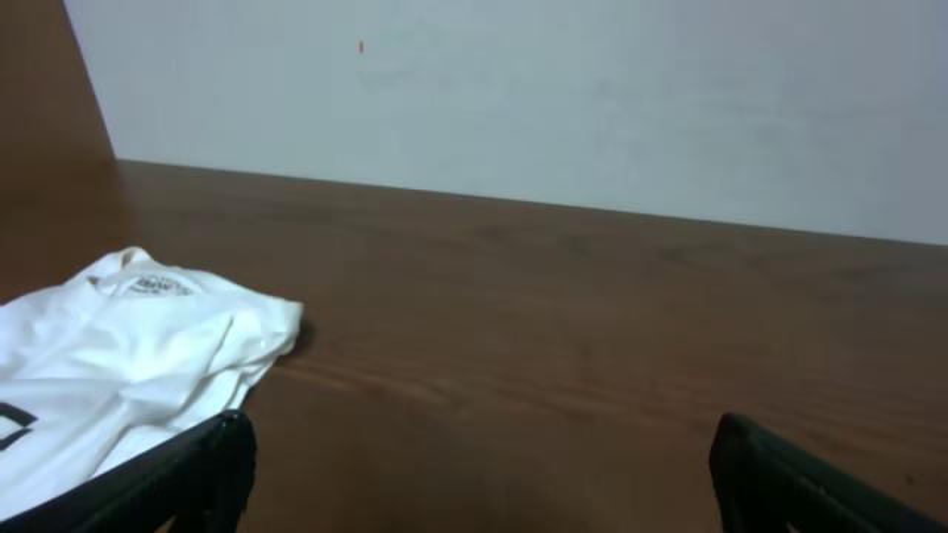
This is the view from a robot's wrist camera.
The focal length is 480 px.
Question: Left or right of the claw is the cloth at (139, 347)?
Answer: left

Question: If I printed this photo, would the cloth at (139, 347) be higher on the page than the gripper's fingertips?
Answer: yes

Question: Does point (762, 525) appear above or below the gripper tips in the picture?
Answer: below

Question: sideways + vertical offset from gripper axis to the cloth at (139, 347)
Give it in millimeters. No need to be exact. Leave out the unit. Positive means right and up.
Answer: -211, -103

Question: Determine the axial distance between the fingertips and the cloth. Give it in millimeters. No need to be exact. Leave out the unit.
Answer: 174

